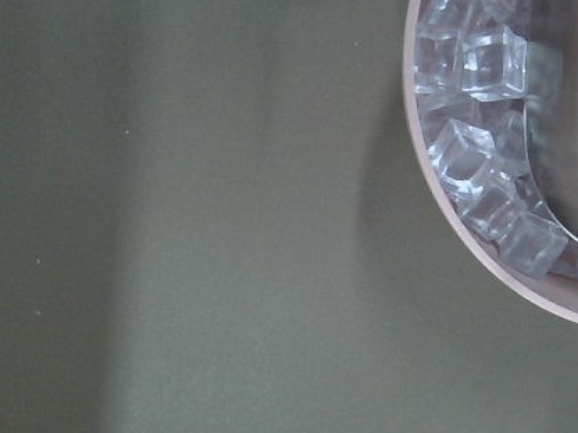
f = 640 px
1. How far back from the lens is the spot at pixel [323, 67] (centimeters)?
about 31.0cm
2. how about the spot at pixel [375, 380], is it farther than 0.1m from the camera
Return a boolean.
true
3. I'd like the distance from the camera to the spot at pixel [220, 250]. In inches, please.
about 12.5in
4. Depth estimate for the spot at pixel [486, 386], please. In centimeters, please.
about 32.9cm
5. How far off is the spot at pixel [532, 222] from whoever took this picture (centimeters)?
about 25.2cm
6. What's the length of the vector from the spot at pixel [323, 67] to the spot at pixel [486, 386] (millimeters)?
about 184mm
